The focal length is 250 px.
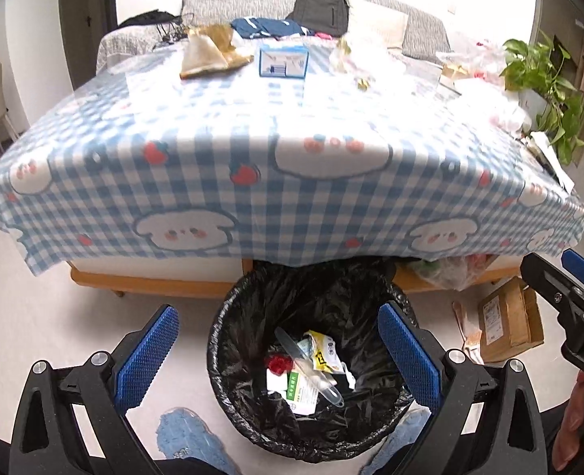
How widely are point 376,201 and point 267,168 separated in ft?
0.383

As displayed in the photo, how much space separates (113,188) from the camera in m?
0.199

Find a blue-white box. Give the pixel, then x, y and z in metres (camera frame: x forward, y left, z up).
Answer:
(283, 62), at (0.276, 0.007, 0.235)

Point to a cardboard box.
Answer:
[510, 321]

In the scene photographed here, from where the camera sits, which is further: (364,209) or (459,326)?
(459,326)

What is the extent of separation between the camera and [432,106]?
0.319m

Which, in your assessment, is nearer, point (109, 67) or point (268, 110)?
point (268, 110)

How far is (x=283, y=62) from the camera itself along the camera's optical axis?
10.88 inches

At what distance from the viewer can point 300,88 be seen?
265 mm

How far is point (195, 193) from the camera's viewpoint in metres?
0.220

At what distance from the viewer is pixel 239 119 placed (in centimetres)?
19.8

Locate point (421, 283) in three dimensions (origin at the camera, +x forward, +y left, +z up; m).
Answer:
(0.454, -0.264, -0.092)

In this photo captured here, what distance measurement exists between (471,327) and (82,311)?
111.4 centimetres

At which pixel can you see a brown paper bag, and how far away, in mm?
(209, 54), 249 mm

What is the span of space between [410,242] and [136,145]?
13.15 inches

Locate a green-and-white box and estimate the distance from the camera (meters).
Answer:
[302, 390], 0.424 meters

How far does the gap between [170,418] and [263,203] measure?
0.463 meters

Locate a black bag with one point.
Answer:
(239, 321)

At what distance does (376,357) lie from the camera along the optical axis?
0.362 meters

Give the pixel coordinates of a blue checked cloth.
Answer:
[279, 167]

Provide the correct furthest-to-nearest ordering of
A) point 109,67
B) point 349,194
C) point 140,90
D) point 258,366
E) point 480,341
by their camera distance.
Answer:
point 109,67 → point 480,341 → point 258,366 → point 140,90 → point 349,194

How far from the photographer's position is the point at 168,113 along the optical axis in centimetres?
20.4

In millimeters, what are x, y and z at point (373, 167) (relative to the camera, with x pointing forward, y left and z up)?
(210, -74, 63)
